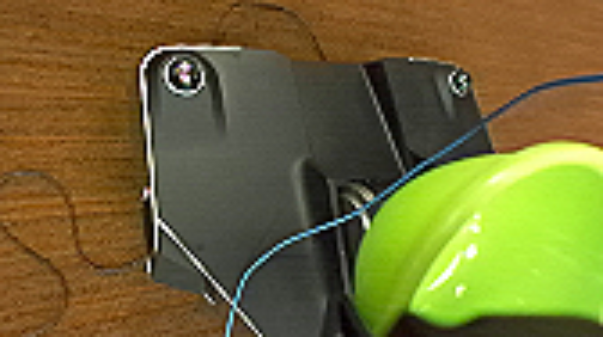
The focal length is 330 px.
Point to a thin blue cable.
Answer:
(342, 220)

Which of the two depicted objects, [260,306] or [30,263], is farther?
[30,263]

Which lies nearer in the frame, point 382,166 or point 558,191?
point 558,191

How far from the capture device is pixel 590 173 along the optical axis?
12.6cm

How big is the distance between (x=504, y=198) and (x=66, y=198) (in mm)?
688

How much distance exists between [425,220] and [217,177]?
0.36 meters

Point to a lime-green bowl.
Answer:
(489, 241)

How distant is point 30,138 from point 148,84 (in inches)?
12.89

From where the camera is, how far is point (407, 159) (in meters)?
0.58

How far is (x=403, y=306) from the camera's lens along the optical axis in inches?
4.15

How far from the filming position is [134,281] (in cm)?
60.8

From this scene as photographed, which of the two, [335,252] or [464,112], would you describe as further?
[464,112]

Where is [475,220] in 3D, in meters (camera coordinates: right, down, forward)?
(0.079, 0.023, 0.147)

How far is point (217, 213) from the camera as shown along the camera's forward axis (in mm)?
421

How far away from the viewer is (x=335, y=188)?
0.44 meters

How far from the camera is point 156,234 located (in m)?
0.40

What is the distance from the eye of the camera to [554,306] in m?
0.14

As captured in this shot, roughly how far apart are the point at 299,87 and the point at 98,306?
54.4cm

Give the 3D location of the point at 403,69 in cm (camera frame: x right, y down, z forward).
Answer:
(19.8, -19.2, 63.0)
